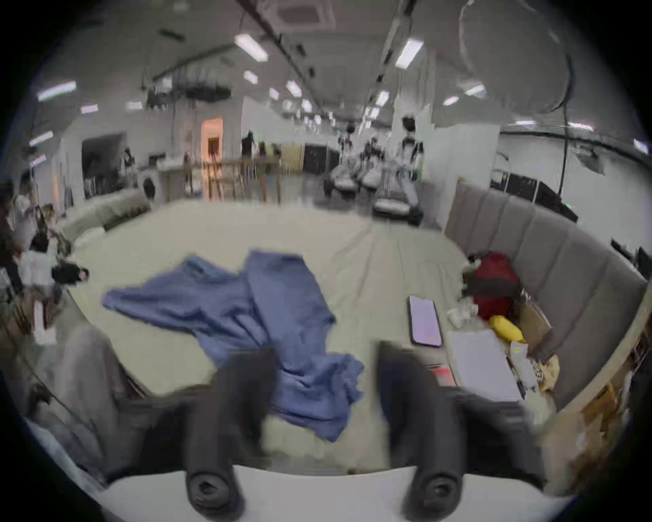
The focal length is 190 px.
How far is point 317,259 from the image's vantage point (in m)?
0.624

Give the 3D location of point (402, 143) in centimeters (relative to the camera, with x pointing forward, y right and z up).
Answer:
(202.2, 96.7, 148.7)

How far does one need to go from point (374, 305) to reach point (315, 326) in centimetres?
16.8

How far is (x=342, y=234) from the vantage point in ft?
2.806

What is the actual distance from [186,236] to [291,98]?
856.7cm

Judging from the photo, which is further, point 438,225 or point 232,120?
point 232,120

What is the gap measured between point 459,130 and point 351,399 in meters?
3.522

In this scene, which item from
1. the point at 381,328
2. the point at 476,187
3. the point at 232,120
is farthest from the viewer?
the point at 232,120

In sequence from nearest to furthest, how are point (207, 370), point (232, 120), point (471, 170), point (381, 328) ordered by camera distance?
point (207, 370) → point (381, 328) → point (471, 170) → point (232, 120)

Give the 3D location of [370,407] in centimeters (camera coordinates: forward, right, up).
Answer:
(24.4, 7.1, -23.1)

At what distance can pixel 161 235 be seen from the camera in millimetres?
671

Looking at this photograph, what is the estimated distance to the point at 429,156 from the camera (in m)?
3.055

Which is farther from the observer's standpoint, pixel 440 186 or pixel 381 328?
pixel 440 186

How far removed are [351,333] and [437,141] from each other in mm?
3877

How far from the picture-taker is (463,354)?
0.319 meters

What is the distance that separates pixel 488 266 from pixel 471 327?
0.764 feet

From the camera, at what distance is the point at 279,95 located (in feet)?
19.420

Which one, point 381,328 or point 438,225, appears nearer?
point 381,328

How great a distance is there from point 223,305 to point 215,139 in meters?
8.160

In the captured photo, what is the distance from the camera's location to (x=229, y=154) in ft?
19.331

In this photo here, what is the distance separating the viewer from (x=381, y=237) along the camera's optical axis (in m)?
0.880

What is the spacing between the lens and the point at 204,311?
1.166ft

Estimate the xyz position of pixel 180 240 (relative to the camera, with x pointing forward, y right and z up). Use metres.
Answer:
(0.641, -0.596, 0.084)
